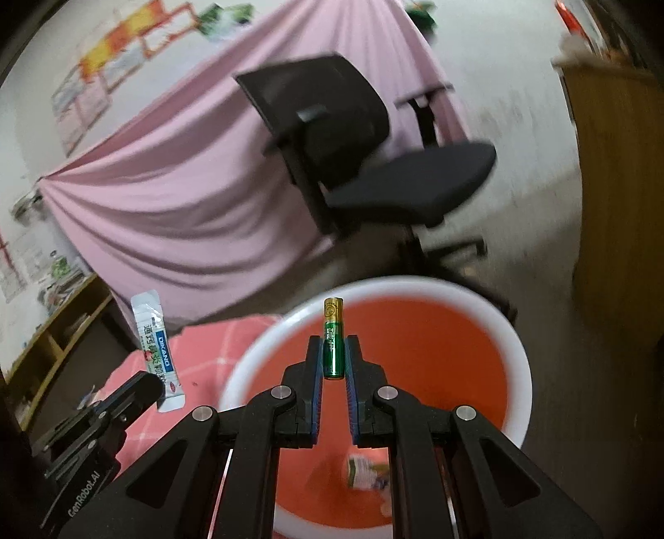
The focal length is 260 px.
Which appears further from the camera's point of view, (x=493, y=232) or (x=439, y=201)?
(x=493, y=232)

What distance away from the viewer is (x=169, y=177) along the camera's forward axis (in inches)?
31.99

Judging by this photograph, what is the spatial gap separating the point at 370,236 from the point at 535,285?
730 mm

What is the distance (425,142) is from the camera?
0.748 metres

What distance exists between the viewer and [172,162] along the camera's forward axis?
2.603 feet

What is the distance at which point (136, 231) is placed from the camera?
0.849 meters

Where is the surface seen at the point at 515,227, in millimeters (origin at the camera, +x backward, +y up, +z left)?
(-981, 240, -901)

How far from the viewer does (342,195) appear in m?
0.600

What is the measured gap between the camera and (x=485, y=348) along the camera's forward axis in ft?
0.620

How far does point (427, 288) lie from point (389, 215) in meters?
0.223

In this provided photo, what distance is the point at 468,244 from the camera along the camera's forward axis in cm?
90.8

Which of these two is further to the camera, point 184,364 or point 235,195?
point 235,195

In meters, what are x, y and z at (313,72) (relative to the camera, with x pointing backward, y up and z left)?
(-0.647, 0.682, 0.055)

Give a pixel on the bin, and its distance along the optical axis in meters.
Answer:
(515, 344), 0.159 meters

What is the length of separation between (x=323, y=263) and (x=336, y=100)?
2.239 feet

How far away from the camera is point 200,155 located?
812mm

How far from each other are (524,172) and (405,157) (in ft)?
3.137

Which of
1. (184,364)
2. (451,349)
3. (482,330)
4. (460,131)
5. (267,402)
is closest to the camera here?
(267,402)
